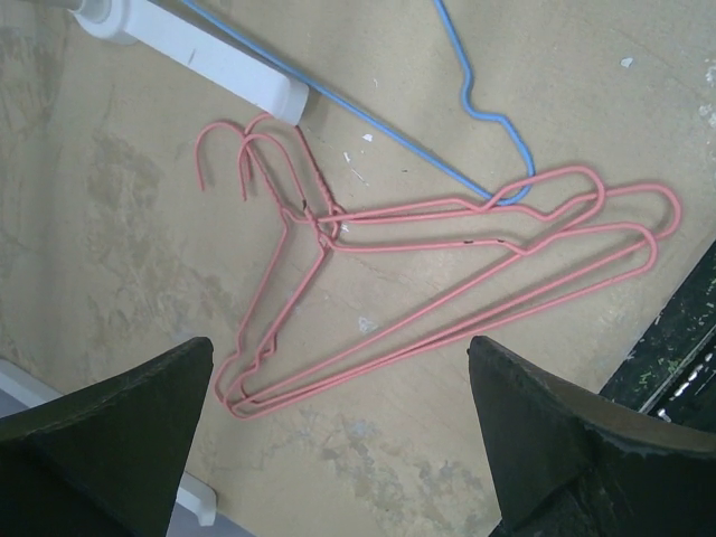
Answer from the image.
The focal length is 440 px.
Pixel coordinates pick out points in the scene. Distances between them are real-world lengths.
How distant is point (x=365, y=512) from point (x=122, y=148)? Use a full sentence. The vector from point (x=122, y=148) to point (x=365, y=512) has a length of 16.8 inches.
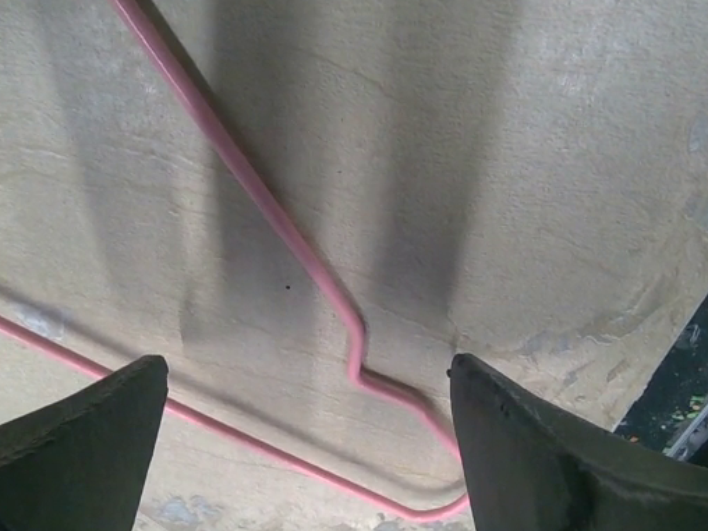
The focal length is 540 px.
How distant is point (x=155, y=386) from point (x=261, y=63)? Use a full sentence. The vector from point (x=261, y=63) to point (x=155, y=386) has a length of 3.3 inches.
